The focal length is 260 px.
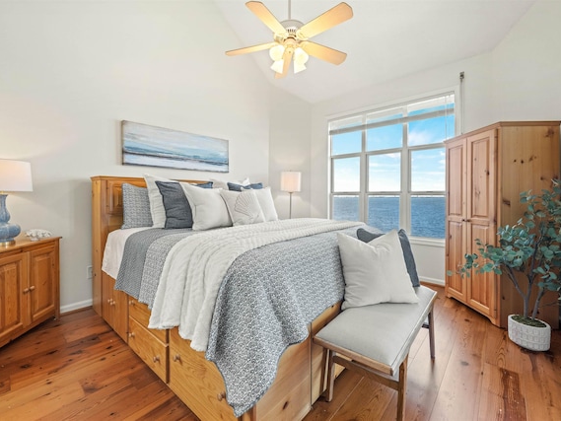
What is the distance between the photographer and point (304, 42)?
7.23 ft

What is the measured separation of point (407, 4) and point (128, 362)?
13.5 feet

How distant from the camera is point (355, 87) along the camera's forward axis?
4121mm

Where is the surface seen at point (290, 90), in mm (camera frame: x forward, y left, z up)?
(4504, -157, 2043)

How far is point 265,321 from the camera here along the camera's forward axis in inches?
41.5

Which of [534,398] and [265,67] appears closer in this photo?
[534,398]

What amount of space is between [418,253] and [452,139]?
60.8 inches

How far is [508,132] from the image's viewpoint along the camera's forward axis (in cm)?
234

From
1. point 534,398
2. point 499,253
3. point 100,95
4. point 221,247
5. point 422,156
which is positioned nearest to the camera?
point 221,247

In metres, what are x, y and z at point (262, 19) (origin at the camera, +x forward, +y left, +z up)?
(2.01, 0.14, 1.46)

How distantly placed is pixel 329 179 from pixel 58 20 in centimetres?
387

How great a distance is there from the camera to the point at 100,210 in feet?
7.55

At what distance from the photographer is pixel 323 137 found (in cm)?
460

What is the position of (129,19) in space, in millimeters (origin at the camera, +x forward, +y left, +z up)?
(2702, 1593, 2014)

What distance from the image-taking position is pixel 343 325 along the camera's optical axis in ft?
4.37

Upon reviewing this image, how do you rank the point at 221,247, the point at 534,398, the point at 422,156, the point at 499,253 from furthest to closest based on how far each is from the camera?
the point at 422,156 > the point at 499,253 > the point at 534,398 > the point at 221,247

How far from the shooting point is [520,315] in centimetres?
220

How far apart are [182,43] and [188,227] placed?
95.2 inches

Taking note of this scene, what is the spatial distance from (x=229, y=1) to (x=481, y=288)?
4.34 metres

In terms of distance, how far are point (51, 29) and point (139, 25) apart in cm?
83

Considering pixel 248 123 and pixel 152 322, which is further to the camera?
pixel 248 123

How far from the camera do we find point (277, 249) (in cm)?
132
